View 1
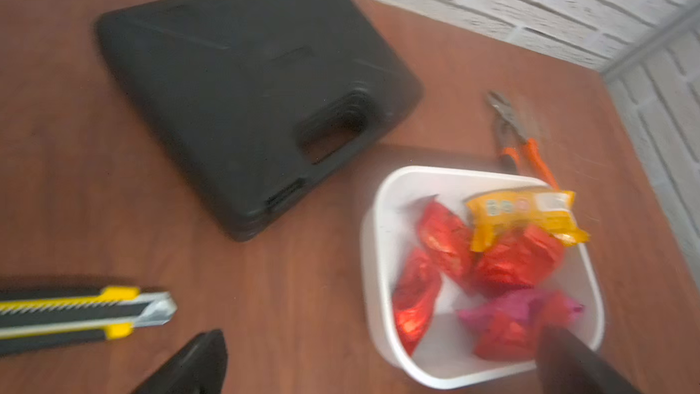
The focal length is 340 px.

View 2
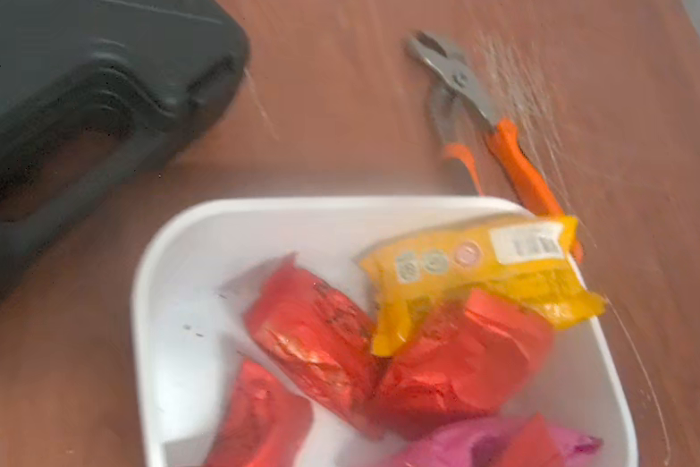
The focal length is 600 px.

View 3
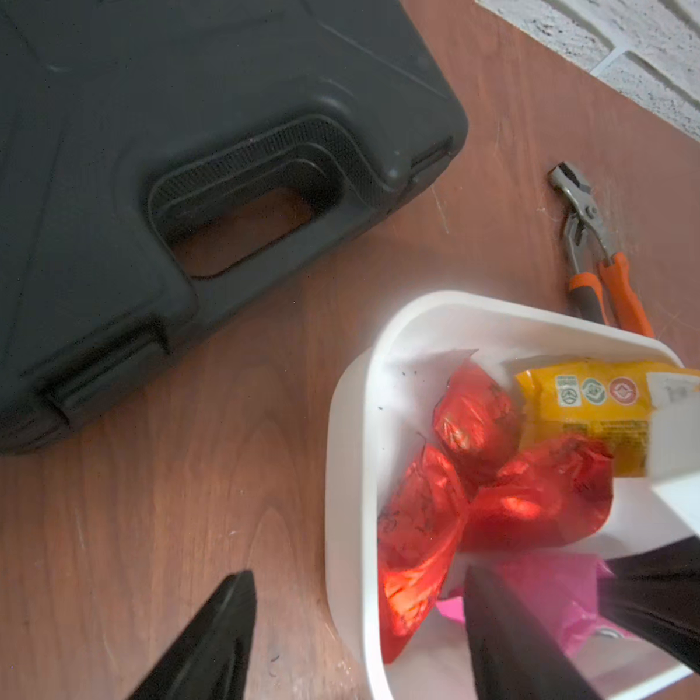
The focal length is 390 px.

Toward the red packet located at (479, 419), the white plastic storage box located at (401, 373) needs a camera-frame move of 1.6 in right, 0.9 in down and 0.4 in back.
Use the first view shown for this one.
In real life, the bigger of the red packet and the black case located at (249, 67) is the black case.
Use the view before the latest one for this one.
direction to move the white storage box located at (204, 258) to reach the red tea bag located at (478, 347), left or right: right
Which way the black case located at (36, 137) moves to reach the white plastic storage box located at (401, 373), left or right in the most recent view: right.
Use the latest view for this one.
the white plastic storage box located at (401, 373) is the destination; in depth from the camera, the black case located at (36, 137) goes farther
